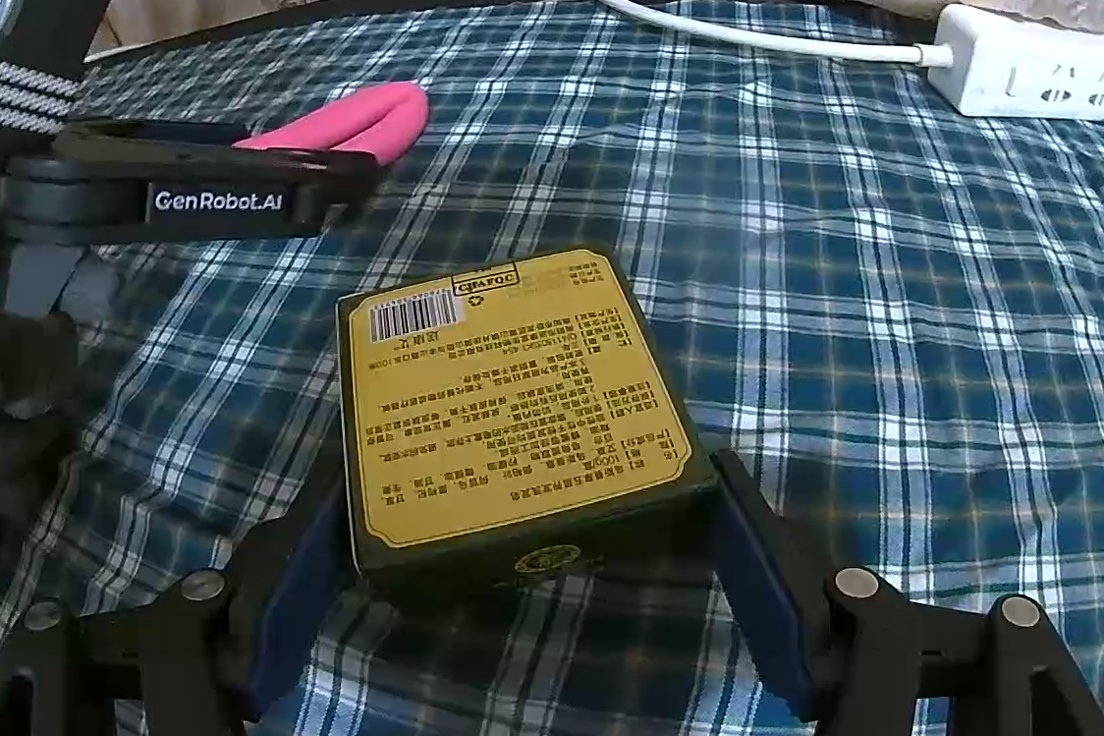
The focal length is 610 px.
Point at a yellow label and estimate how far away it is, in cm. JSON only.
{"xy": [511, 394], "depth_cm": 11.2}
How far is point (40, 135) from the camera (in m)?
0.10
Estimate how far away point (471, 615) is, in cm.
11.2
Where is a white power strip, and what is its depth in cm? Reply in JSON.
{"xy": [1008, 66], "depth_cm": 18.8}
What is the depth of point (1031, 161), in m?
0.18
